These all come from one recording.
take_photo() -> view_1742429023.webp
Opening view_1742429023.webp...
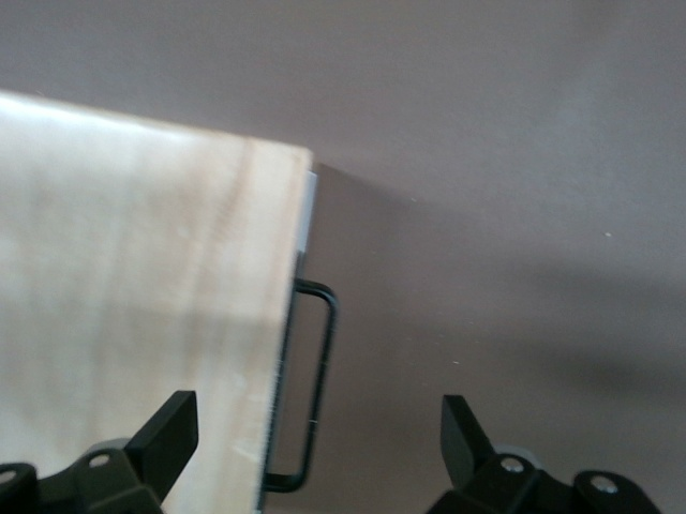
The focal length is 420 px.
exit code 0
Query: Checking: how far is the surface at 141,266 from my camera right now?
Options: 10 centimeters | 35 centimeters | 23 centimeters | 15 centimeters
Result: 23 centimeters
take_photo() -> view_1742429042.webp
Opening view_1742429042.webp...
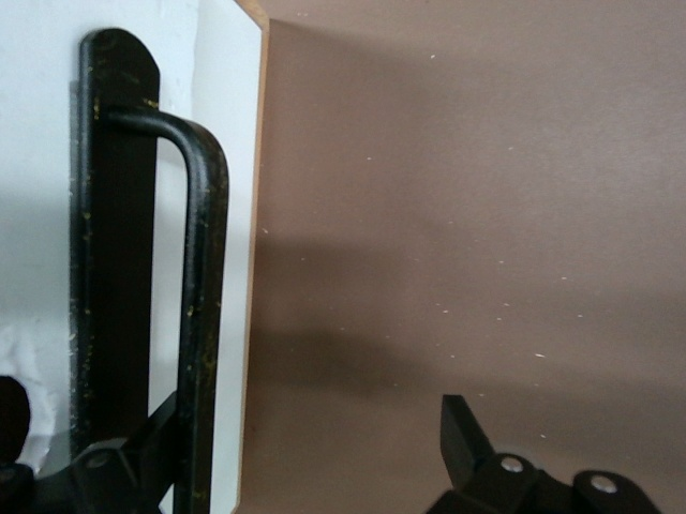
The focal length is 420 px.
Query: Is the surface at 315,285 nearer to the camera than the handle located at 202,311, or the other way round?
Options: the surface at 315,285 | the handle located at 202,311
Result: the handle located at 202,311
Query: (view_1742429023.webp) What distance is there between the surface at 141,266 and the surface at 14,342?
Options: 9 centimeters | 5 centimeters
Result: 9 centimeters
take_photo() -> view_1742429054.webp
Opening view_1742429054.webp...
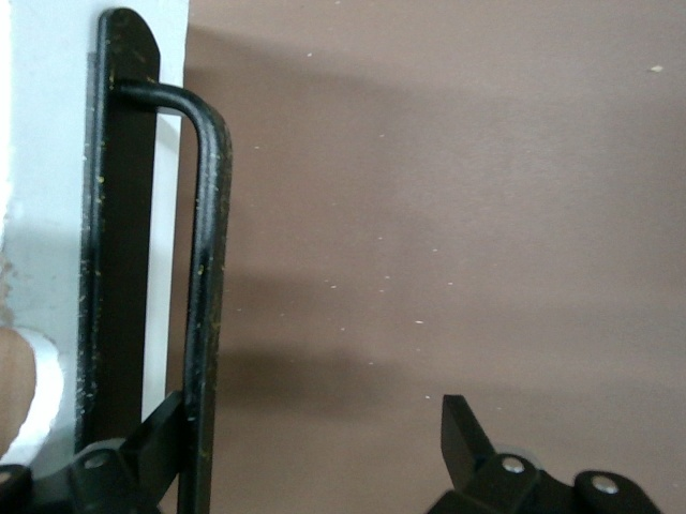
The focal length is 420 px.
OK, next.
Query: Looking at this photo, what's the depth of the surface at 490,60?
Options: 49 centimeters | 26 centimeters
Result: 26 centimeters
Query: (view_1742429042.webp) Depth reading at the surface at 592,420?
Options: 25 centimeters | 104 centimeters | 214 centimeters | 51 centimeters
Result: 25 centimeters
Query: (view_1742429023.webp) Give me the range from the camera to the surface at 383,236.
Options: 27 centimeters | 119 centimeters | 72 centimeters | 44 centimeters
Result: 44 centimeters
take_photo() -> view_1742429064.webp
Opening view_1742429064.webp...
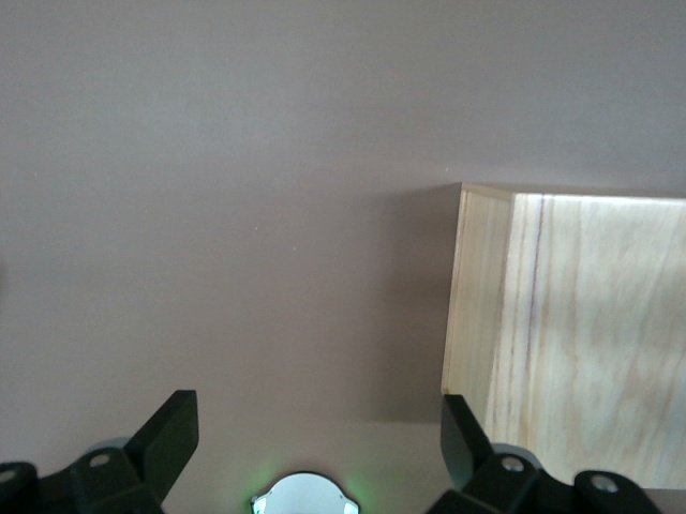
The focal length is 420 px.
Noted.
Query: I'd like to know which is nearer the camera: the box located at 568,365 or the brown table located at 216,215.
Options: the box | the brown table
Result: the box
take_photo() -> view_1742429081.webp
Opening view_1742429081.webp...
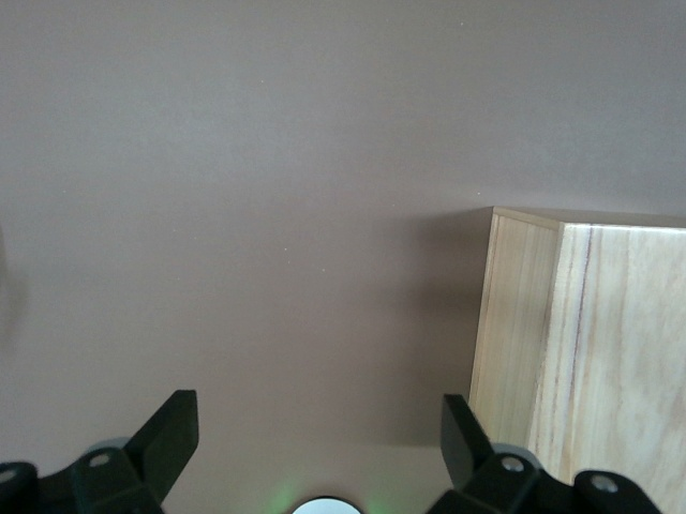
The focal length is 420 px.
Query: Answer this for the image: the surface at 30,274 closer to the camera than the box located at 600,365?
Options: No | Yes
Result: No
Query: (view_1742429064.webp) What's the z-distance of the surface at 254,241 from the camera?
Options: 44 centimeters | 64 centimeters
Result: 64 centimeters
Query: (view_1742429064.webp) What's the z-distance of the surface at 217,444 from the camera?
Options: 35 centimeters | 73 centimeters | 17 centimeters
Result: 73 centimeters
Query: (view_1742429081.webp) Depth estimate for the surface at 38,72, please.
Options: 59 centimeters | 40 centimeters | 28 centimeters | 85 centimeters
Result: 59 centimeters
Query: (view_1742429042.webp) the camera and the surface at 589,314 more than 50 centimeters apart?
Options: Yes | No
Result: No
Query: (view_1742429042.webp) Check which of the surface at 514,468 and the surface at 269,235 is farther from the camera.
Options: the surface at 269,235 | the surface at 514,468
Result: the surface at 269,235
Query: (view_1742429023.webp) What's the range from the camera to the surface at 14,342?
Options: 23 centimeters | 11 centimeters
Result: 23 centimeters
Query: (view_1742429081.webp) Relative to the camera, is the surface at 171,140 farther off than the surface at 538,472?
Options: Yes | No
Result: Yes
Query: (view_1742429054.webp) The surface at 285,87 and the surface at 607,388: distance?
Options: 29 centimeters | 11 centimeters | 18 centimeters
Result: 29 centimeters
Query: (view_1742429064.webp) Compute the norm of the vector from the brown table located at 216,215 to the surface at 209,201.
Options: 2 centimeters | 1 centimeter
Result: 2 centimeters
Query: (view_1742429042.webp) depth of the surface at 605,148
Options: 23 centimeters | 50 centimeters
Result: 23 centimeters
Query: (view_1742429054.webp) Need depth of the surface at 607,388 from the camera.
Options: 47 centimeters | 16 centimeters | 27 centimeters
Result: 27 centimeters
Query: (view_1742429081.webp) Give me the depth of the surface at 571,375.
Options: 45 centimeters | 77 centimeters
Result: 45 centimeters
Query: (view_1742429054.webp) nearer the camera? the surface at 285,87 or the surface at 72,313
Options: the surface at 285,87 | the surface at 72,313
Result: the surface at 72,313
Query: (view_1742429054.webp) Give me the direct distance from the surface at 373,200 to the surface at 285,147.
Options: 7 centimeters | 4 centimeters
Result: 7 centimeters
